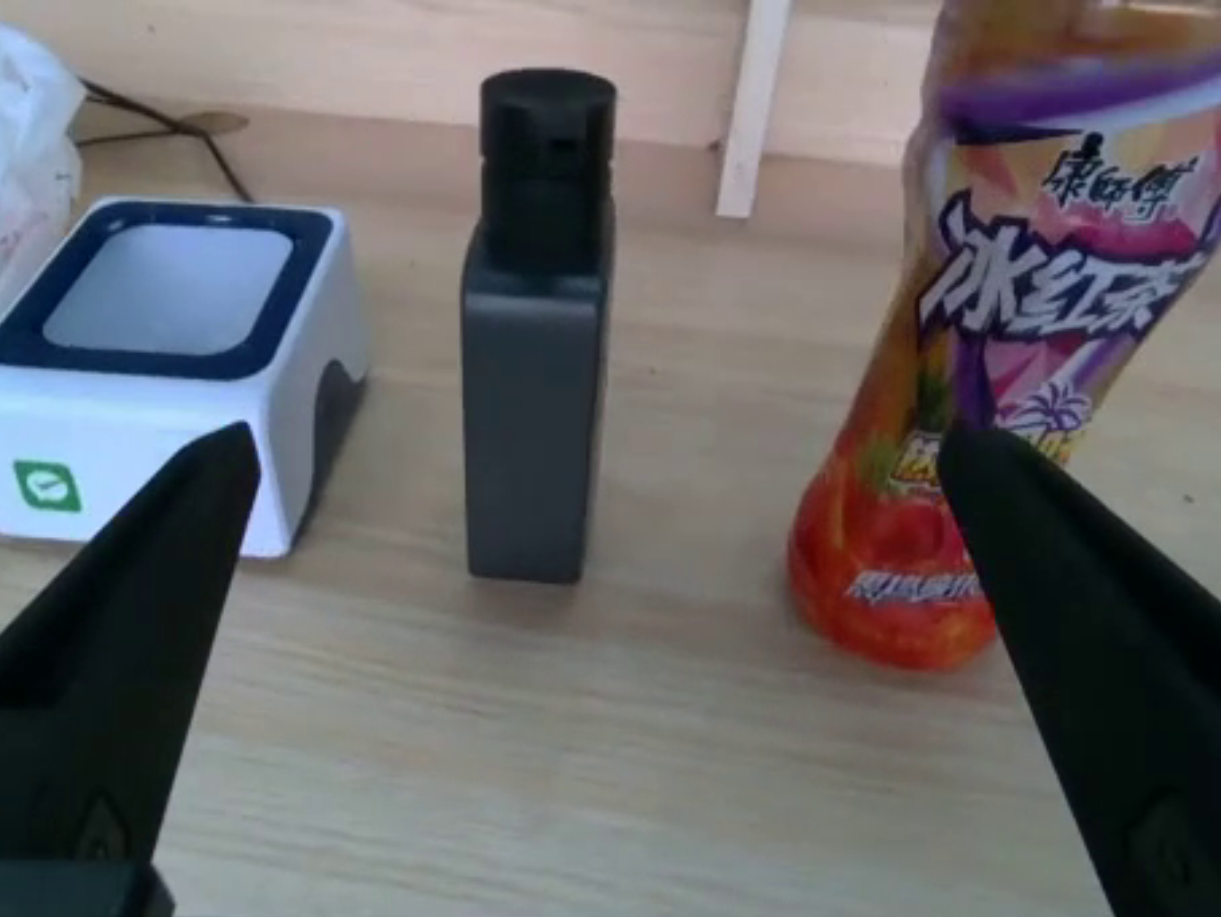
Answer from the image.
The nearer to the camera, of the tea bottle at <1028, 321> and the white box scanner at <168, 377>, is the tea bottle.
Side to side, the width of the dark upright bottle at <541, 350> is about 3.4 cm.
Measured point to point, the white box scanner at <168, 377> and the dark upright bottle at <541, 350> are 11.2 cm apart.
Judging by eye, the dark upright bottle at <541, 350> is 20.8 cm from the camera.
In the real world, the longest dimension of the dark upright bottle at <541, 350> is about 13.5 cm.
